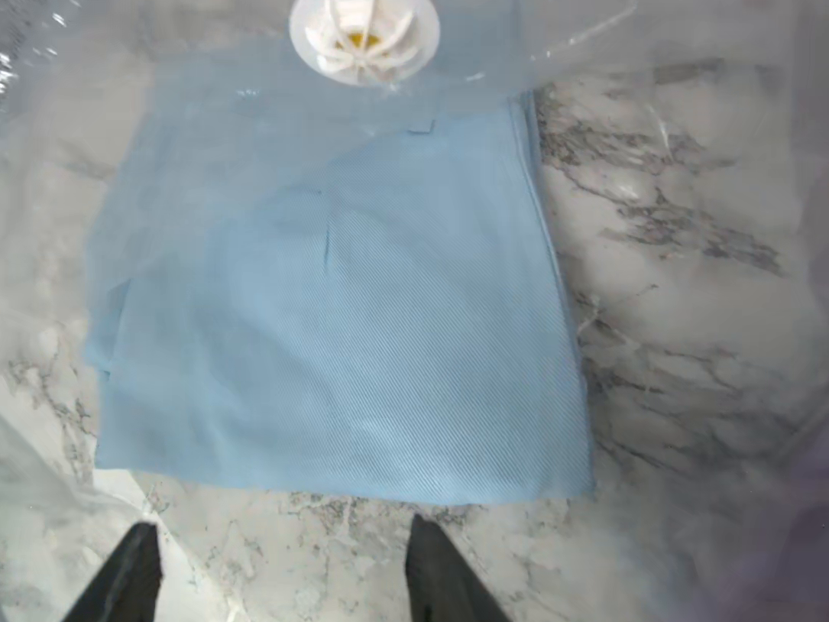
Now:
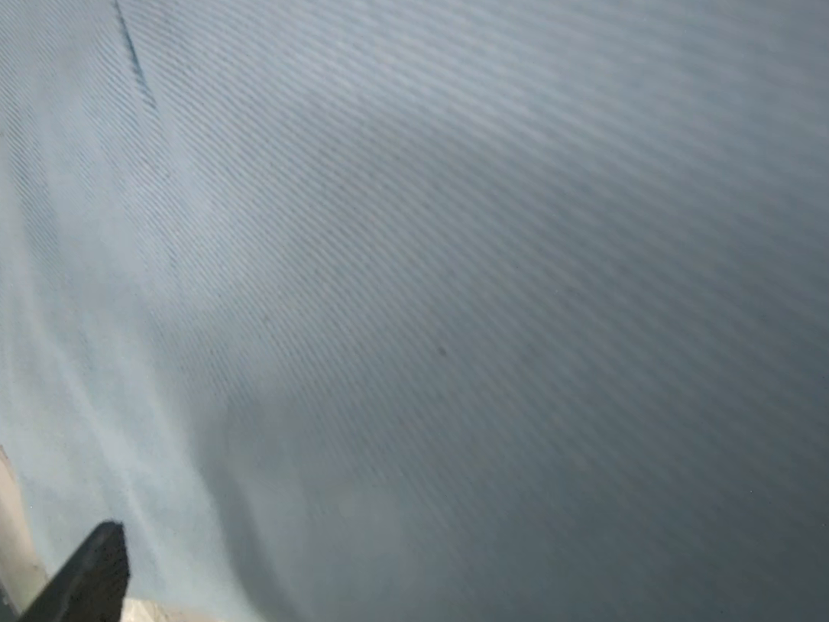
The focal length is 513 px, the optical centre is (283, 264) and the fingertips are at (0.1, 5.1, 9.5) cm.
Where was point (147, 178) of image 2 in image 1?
[310, 294]
